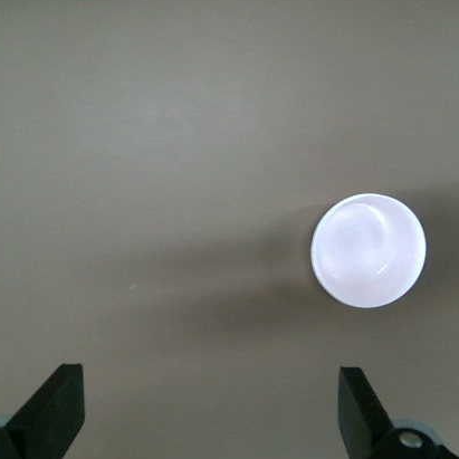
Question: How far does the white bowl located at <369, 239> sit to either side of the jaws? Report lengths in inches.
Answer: right by 6.1 inches

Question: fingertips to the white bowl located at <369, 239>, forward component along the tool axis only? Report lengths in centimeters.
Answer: 32.6 centimeters

